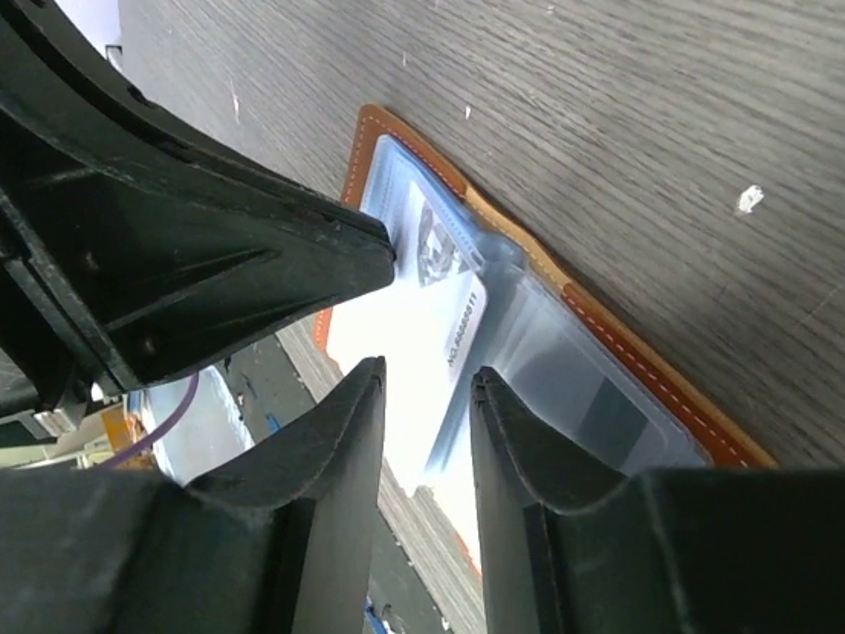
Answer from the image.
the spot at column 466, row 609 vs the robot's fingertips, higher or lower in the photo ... lower
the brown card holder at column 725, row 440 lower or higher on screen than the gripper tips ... lower
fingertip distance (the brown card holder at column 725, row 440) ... 6.9 cm
